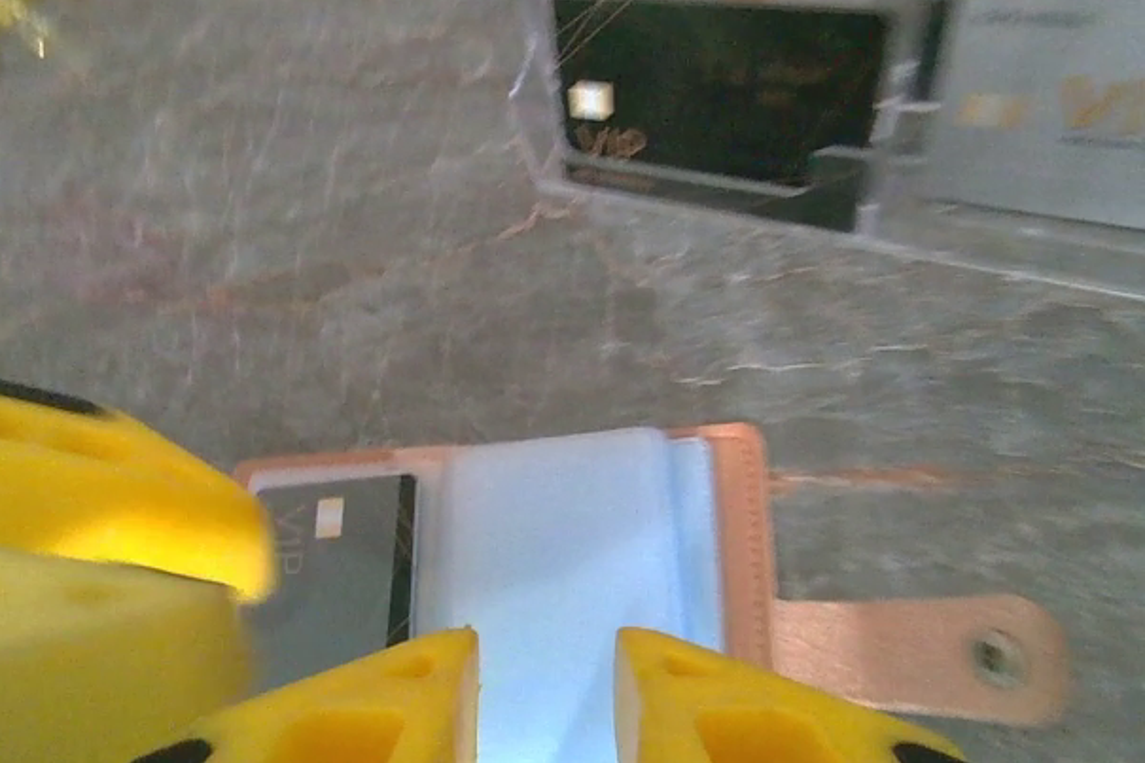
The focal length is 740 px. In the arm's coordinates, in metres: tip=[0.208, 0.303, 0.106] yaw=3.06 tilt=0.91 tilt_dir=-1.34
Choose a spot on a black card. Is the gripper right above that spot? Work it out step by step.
Black card: at (720, 91)
Spot straight below the gripper: (691, 676)
Error right in the picture ≈ 0.024 m
Error up in the picture ≈ 0.134 m
Picture right, in the arm's axes = (cos(yaw), sin(yaw)) = (cos(3.06), sin(3.06)) = (-0.997, 0.082)
Picture up, in the arm's axes = (-sin(yaw), cos(yaw)) = (-0.082, -0.997)
Move = error right × picture right + error up × picture up = 0.024 × (-0.997, 0.082) + 0.134 × (-0.082, -0.997) = (-0.035, -0.132) m
Goal = tip + move = (0.208, 0.303) + (-0.035, -0.132) = (0.173, 0.171) m
Distance to move = √((-0.035)² + (-0.132)²) = 0.137 m
Lined up (within 0.02 m)? 0.137 ≥ 0.02, so no
